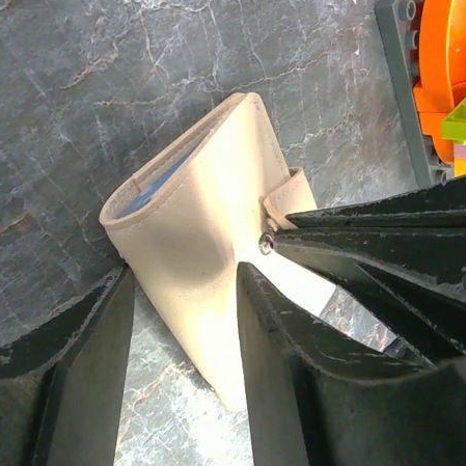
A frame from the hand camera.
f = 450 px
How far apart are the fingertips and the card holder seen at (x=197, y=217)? 2.0cm
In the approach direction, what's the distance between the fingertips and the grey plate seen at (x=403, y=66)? 13.0cm
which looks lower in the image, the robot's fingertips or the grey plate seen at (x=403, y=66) The robot's fingertips
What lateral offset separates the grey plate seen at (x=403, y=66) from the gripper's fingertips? Right by 11.7cm
